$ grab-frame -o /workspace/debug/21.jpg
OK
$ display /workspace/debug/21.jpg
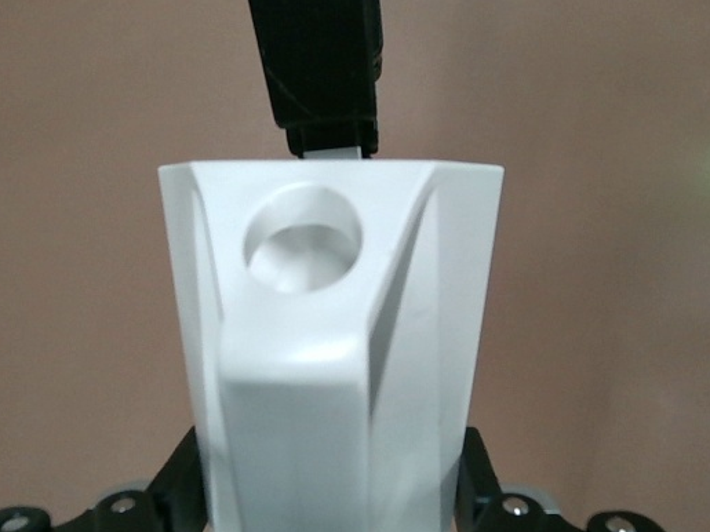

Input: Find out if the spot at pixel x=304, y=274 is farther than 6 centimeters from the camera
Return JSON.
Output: {"estimate": true}
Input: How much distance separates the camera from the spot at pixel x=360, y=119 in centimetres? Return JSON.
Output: {"estimate_cm": 16.5}
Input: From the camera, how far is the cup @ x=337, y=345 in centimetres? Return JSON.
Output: {"estimate_cm": 9.2}
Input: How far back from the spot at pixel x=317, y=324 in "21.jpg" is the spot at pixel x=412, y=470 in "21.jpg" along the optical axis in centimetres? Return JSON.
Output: {"estimate_cm": 2.8}
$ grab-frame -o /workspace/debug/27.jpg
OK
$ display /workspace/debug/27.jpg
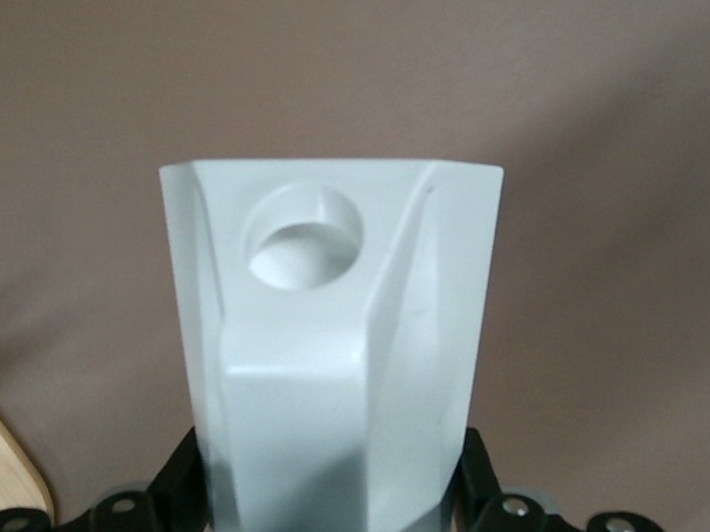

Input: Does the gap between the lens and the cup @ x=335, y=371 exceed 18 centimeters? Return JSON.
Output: {"estimate": false}
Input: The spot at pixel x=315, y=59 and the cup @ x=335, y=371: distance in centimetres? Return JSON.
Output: {"estimate_cm": 45.7}
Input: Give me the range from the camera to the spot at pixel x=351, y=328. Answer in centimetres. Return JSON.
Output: {"estimate_cm": 9.6}
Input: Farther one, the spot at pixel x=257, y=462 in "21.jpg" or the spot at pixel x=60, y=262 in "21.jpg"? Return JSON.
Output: {"estimate": "spot at pixel x=60, y=262 in \"21.jpg\""}
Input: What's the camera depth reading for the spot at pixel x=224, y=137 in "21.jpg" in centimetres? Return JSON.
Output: {"estimate_cm": 60.6}
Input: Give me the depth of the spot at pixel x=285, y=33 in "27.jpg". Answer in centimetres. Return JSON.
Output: {"estimate_cm": 49.3}
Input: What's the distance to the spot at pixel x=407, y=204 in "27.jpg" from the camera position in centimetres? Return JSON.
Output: {"estimate_cm": 10.4}
